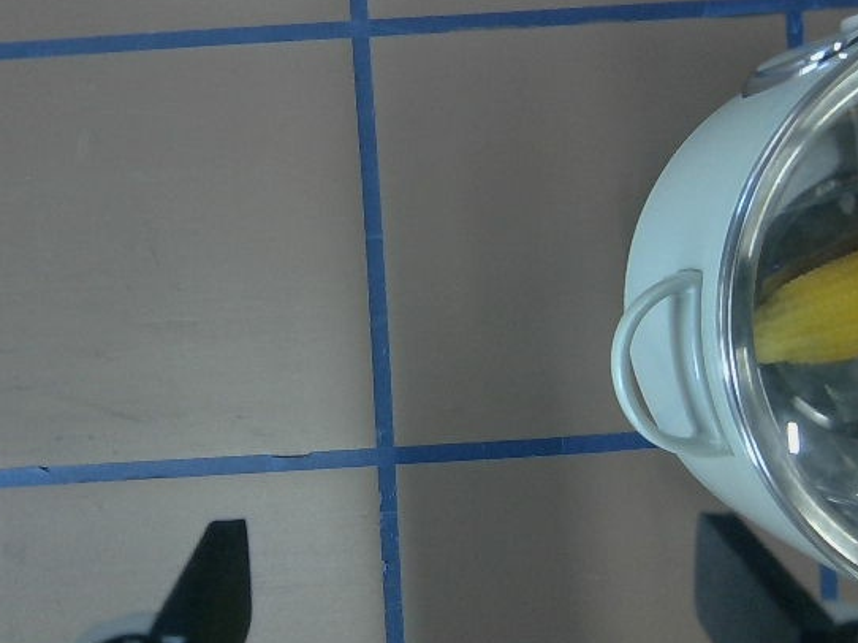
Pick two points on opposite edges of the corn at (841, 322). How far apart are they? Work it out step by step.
Real size ≈ 4.3 cm
Edge pixels: (826, 263), (850, 358)
Size in pixels = sqrt((850 - 826)^2 + (358 - 263)^2) = 98 px
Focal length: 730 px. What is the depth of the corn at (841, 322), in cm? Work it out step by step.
Distance = focal length * real size / size in pixels = 730 * 4.3 / 98 = 32.0 cm
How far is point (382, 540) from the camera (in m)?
0.40
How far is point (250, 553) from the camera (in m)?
0.40
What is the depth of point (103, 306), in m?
0.41
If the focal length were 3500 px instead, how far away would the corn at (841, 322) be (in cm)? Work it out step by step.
Distance = focal length * real size / size in pixels = 3500 * 4.3 / 98 = 153.6 cm
